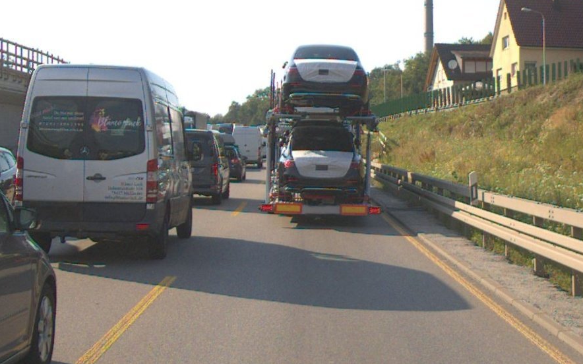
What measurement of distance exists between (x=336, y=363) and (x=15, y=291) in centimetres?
275

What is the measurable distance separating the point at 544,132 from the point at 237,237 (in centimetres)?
3087

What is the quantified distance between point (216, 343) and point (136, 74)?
6099mm

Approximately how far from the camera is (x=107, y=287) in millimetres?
12236

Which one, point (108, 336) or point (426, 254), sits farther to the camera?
point (426, 254)

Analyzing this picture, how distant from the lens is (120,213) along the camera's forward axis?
14.0 metres

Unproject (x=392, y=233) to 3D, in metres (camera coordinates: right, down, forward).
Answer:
(2.00, 0.97, 21.12)

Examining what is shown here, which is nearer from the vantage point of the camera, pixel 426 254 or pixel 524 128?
pixel 426 254

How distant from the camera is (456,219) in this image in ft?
72.5

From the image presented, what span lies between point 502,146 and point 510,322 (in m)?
40.2

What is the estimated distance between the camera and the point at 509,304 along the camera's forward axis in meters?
11.3

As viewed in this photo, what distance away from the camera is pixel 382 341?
898 cm

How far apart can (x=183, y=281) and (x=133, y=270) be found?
1.39 metres

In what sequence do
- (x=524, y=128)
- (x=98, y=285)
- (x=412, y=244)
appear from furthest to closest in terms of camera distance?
1. (x=524, y=128)
2. (x=412, y=244)
3. (x=98, y=285)

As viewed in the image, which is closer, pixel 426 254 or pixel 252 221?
pixel 426 254

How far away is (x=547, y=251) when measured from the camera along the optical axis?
1233 cm

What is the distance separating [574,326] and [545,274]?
4783 mm

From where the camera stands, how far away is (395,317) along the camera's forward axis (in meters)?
10.4

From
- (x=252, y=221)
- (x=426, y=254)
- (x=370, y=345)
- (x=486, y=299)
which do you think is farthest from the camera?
(x=252, y=221)

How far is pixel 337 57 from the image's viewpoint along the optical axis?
22.0 metres

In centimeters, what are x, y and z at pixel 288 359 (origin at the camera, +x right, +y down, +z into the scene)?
(-2, 129, 816)

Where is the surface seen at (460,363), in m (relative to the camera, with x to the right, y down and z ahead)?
(1.29, 1.32, 8.13)

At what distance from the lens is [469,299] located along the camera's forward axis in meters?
11.6
